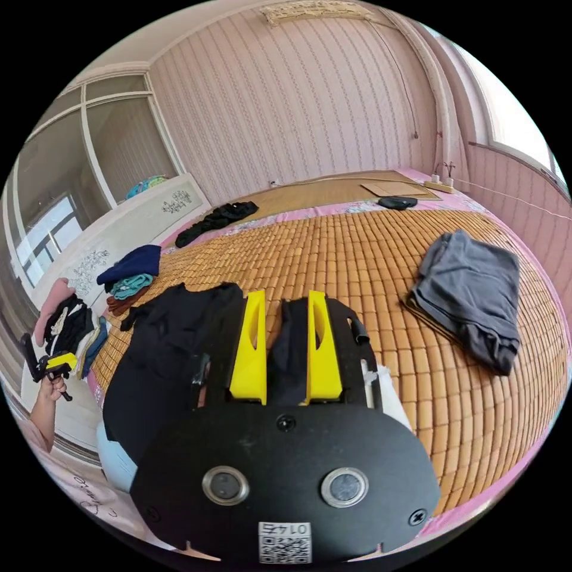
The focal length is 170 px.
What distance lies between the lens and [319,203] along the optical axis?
83.7cm

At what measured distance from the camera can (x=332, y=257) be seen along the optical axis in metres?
0.454

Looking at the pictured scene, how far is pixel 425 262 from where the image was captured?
314 millimetres

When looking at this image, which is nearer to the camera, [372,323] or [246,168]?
[372,323]

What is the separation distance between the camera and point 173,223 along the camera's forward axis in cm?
139.7

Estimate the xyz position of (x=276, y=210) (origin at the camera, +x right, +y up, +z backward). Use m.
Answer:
(-0.060, 0.487, -0.951)

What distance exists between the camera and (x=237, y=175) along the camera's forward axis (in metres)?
1.621

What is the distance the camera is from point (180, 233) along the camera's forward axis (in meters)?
1.082

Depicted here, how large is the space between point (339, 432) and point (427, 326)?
31.3 centimetres

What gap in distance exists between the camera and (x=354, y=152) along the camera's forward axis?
4.096ft

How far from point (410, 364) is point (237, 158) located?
7.063ft

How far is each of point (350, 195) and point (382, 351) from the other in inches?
35.08

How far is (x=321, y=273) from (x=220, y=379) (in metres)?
0.384

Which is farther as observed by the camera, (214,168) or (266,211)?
(214,168)

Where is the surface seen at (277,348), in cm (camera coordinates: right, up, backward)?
(-1.5, -10.3, -28.4)

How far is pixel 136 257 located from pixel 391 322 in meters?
1.047

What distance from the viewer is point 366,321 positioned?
290 mm

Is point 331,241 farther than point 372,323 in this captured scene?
Yes

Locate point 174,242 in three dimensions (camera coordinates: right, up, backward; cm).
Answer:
(-96.4, 40.7, -122.1)

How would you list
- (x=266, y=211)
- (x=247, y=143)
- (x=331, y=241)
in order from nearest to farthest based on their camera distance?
(x=331, y=241), (x=266, y=211), (x=247, y=143)

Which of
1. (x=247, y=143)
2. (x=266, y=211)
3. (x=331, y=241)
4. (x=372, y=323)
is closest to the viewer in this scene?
(x=372, y=323)

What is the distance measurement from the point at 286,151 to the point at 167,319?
5.983 ft

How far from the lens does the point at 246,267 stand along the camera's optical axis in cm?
54.4
